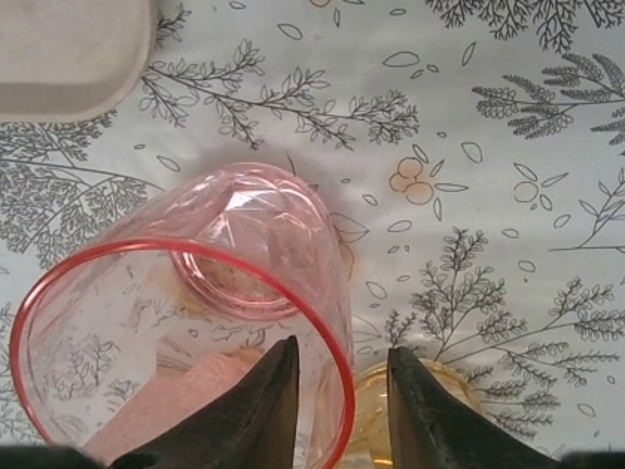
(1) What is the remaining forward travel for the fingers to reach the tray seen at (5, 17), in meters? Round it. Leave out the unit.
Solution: 0.10
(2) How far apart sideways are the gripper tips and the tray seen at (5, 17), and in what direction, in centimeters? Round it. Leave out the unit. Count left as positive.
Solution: 11
